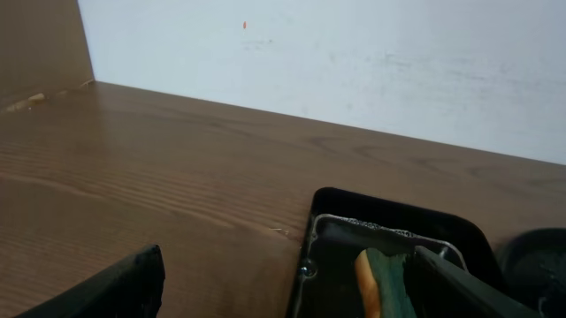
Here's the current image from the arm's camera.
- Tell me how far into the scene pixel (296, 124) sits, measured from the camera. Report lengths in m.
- 0.577 meters.
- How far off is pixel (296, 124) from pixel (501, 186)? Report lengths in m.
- 0.370 meters.
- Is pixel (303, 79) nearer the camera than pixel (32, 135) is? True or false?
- False.
